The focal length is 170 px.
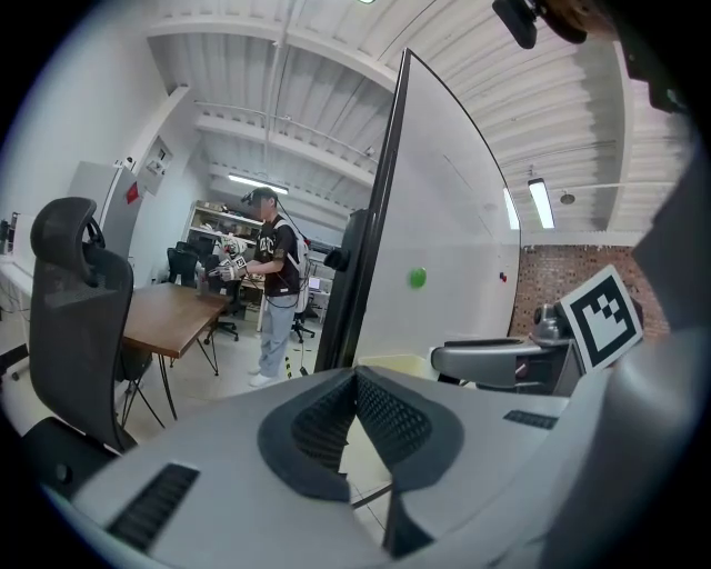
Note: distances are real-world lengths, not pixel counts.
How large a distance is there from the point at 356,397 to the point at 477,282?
450 millimetres

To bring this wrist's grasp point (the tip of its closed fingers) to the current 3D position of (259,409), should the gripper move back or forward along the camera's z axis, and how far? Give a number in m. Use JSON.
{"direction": "back", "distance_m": 0.055}

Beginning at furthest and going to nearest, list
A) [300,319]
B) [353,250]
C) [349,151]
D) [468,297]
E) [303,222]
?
[303,222], [300,319], [349,151], [468,297], [353,250]

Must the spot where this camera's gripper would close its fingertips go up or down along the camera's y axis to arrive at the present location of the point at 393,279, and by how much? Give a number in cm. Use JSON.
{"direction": "up", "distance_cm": 5.8}

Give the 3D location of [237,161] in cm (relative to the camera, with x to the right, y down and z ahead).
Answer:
(-259.3, -264.1, 269.7)

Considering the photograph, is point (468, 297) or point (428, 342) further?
point (468, 297)

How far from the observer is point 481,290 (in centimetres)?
42.7

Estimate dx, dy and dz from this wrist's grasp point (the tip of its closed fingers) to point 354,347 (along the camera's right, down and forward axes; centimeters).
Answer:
(-1.0, 2.4, 8.4)

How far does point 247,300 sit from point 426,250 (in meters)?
3.814

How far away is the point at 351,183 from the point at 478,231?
3430 millimetres

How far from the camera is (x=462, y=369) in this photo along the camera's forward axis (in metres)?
0.121

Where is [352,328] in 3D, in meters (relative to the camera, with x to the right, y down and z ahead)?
(-0.005, 0.052, 0.186)

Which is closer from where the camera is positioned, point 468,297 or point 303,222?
point 468,297

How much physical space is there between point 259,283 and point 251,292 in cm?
80.2

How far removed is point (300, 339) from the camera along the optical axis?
2.672m

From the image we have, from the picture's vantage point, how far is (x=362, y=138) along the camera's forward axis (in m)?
1.954

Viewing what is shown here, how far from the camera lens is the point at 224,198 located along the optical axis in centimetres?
343.4

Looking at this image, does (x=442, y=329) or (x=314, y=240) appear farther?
(x=314, y=240)

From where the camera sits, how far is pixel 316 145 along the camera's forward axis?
220.4 centimetres

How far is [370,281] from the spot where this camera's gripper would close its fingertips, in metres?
0.105

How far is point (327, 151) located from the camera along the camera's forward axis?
2332 mm

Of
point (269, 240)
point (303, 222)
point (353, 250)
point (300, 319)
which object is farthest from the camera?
point (303, 222)

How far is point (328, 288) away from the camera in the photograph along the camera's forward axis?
4.106m

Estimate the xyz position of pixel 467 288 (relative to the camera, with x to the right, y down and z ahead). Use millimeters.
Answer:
(265, 13, 360)

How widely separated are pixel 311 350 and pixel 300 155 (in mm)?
3099

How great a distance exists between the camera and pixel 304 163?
2706 millimetres

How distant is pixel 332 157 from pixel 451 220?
2.935m
